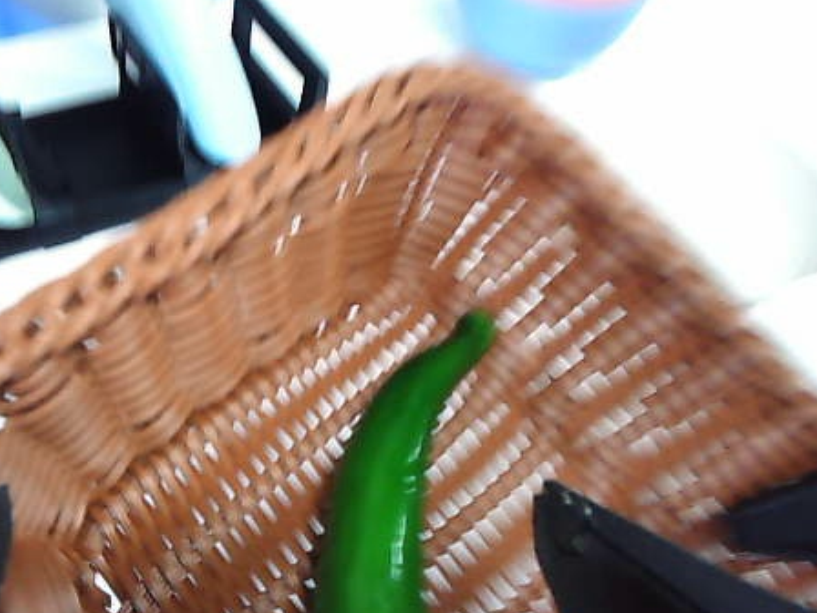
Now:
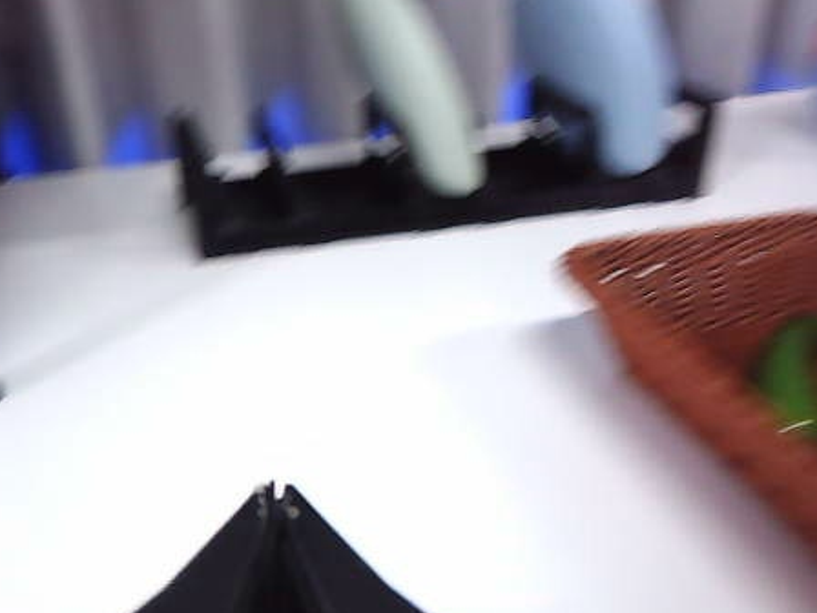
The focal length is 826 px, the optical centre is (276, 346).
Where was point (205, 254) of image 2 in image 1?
out of view
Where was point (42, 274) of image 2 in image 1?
out of view
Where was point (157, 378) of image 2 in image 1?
out of view
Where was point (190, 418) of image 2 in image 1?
out of view
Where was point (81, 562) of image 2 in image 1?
out of view
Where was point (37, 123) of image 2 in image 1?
out of view
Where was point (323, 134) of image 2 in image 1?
out of view
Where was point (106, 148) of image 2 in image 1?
out of view
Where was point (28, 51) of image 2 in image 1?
out of view
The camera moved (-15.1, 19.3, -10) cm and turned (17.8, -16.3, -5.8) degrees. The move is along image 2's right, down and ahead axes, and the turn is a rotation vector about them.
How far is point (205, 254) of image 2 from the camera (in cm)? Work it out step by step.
In image 1: out of view, so can't triangulate
Depth by eye ≈ 58.8 cm
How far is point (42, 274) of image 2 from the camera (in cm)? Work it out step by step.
In image 1: out of view, so can't triangulate
Depth by eye ≈ 57.8 cm
